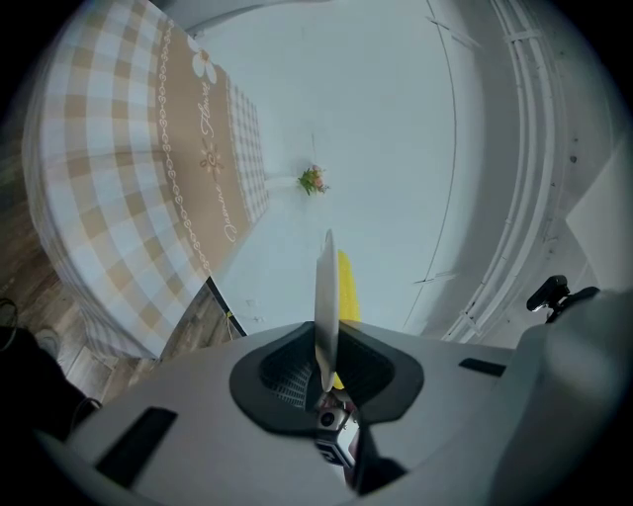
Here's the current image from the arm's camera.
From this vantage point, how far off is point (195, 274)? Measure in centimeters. Around 25.5 cm
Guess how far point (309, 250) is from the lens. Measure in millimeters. Around 1088 mm
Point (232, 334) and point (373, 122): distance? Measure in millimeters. Around 2281 mm
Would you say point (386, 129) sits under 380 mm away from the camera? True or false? False
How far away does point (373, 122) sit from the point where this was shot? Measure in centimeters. Around 71.6 cm
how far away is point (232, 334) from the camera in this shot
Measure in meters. Around 1.405 m
